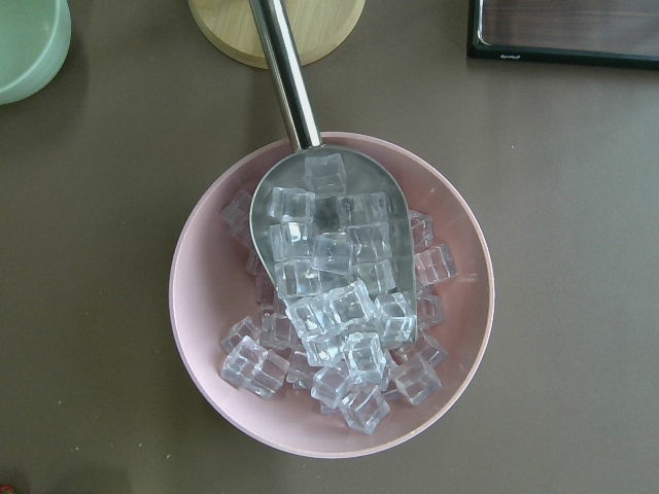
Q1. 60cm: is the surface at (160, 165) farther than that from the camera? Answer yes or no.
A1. No

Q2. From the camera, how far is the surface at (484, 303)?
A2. 29.7cm or so.

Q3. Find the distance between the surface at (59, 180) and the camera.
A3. Roughly 39.1cm from the viewpoint.

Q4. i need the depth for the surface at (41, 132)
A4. The depth is 39.3cm.

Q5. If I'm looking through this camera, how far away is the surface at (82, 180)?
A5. Close to 39.1cm.

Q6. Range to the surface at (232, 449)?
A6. Its depth is about 37.9cm.

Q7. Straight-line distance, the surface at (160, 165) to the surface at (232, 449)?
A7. 23.7cm or so.

